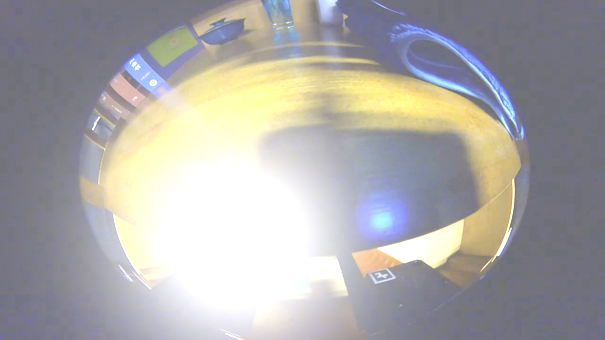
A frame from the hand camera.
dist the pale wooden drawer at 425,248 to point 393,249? about 2.5 inches
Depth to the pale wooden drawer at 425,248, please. about 5.7 inches
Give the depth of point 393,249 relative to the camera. about 5.8 inches
